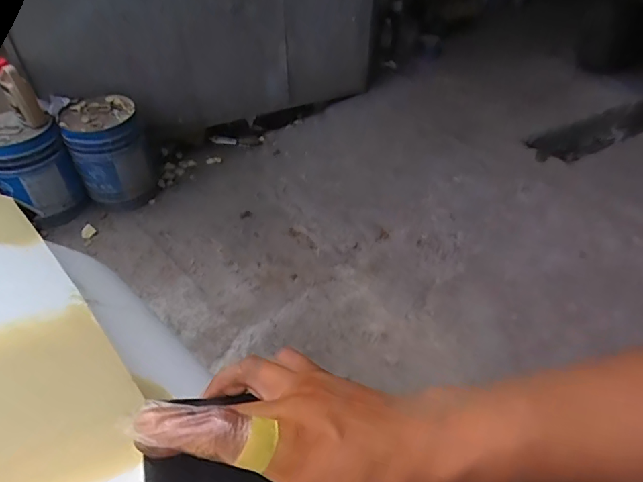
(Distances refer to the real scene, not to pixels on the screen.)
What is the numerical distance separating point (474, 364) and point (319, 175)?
92.3 cm

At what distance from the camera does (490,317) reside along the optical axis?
54.04 inches

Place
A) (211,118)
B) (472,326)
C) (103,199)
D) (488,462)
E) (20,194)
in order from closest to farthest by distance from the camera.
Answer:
(488,462), (472,326), (20,194), (103,199), (211,118)

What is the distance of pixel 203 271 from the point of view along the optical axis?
1.566 m

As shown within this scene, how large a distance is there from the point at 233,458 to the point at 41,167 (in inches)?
66.00

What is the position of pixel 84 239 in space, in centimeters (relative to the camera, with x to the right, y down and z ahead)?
(-87.7, -0.6, 166.5)

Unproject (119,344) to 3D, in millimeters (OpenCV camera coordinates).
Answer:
(-204, 105, 453)

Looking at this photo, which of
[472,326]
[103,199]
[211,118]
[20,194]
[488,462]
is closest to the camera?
[488,462]

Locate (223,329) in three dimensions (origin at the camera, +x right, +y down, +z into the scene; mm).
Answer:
(-297, 268, 1355)

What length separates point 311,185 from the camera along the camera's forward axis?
5.921ft

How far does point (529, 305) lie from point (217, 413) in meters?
1.300

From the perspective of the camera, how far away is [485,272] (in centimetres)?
145.0

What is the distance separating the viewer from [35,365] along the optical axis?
0.995 ft

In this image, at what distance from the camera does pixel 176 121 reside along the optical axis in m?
2.019

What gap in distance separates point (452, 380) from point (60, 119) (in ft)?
5.092

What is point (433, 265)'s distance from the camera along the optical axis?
1501mm

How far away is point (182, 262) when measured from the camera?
1574mm

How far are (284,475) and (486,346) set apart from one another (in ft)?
4.159

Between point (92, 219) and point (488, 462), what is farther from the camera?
point (92, 219)

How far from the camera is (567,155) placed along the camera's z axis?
2334 mm

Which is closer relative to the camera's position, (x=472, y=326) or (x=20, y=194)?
(x=472, y=326)

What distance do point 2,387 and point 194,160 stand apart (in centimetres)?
187.7

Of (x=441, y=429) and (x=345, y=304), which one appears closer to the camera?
(x=441, y=429)
